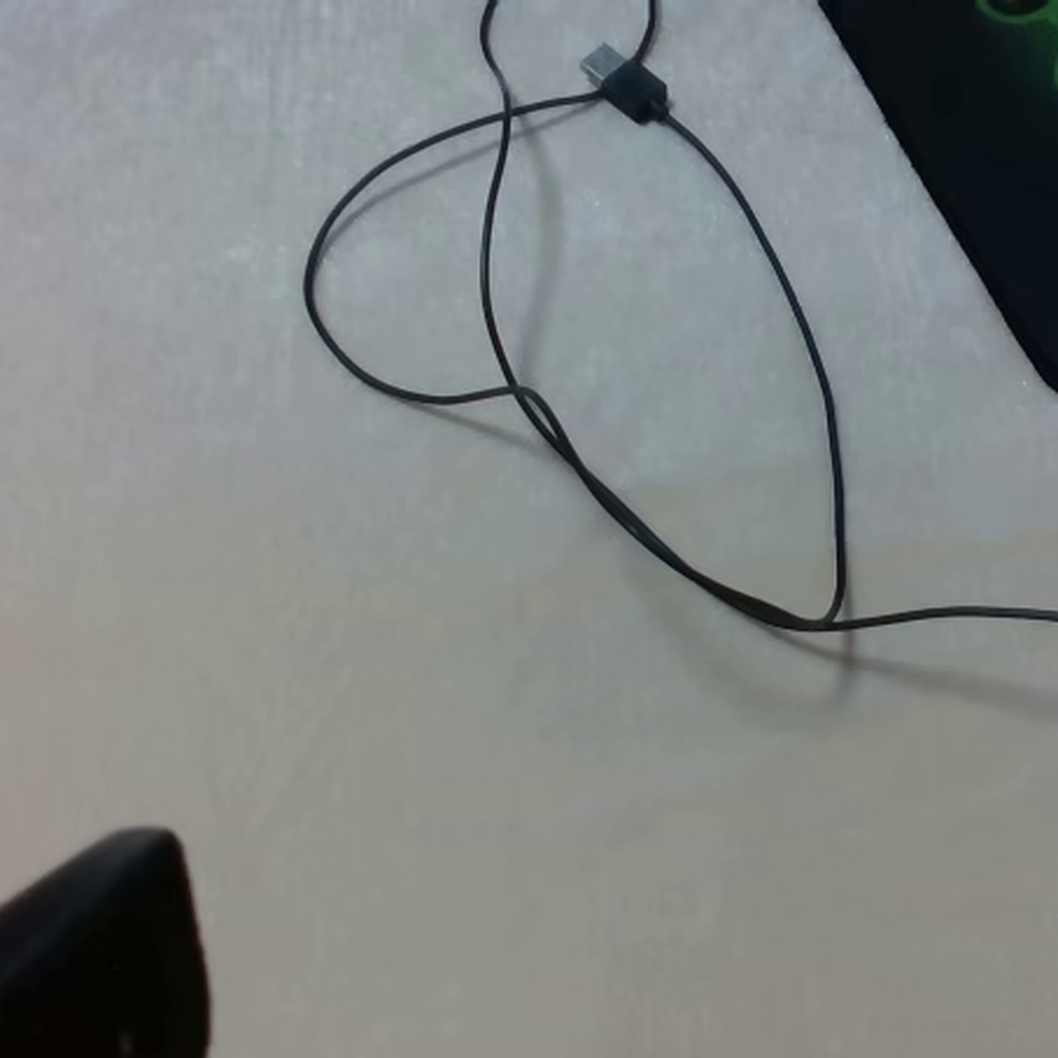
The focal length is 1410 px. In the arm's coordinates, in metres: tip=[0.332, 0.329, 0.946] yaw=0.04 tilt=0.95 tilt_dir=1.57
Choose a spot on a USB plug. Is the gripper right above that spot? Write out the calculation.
USB plug: pixel (625, 80)
Where the gripper would land: below the picture
Gap right in the picture ≈ -0.021 m
Gap up in the picture ≈ 0.344 m
Picture right, in the arm's axes = (cos(yaw), sin(yaw)) = (cos(0.04), sin(0.04)) = (0.999, 0.040)
Picture up, in the arm's axes = (-sin(yaw), cos(yaw)) = (-0.040, 0.999)
Move = gap right × picture right + gap up × picture up = -0.021 × (0.999, 0.040) + 0.344 × (-0.040, 0.999) = (-0.035, 0.343) m
Target = tip + move = (0.332, 0.329) + (-0.035, 0.343) = (0.297, 0.672) m
Length of the move = √((-0.035)² + 0.343²) = 0.345 m
Lined up (within 0.02 m)? 0.345 ≥ 0.02, so no
